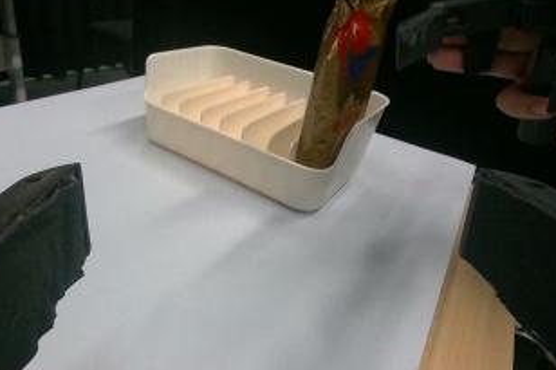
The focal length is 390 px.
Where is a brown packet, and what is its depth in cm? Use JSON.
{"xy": [361, 13], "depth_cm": 28.6}
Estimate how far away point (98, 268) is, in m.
0.268
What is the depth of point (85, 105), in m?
0.508
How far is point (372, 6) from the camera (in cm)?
28.7
